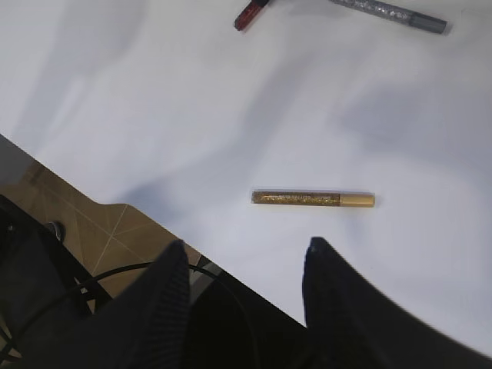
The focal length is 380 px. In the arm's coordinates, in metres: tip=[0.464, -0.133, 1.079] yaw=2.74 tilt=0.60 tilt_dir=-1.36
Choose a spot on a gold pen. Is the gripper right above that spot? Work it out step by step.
Gold pen: pixel (313, 199)
Where the gripper would land: (340, 206)
Error right in the picture ≈ -0.028 m
Error up in the picture ≈ 0.007 m
Picture right, in the arm's axes = (cos(yaw), sin(yaw)) = (cos(2.74), sin(2.74)) = (-0.920, 0.391)
Picture up, in the arm's axes = (-sin(yaw), cos(yaw)) = (-0.391, -0.920)
Move = error right × picture right + error up × picture up = -0.028 × (-0.920, 0.391) + 0.007 × (-0.391, -0.920) = (0.023, -0.017) m
New position = tip + move = (0.464, -0.133) + (0.023, -0.017) = (0.487, -0.150) m
Length of the move = √(0.023² + (-0.017)²) = 0.029 m
Lined up (within 0.02 m)? 0.029 ≥ 0.02, so no
